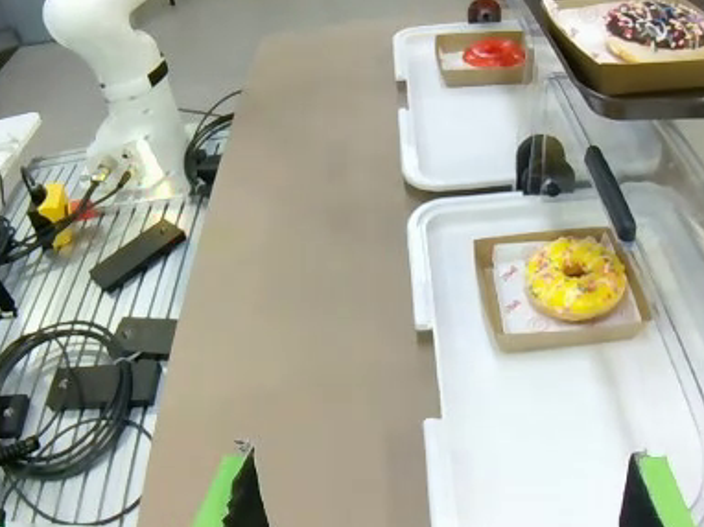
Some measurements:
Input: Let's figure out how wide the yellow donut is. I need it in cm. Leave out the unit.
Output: 9.3
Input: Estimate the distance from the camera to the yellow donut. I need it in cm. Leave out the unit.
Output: 60.0
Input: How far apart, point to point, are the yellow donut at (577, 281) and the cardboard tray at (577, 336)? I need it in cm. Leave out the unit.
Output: 5.4
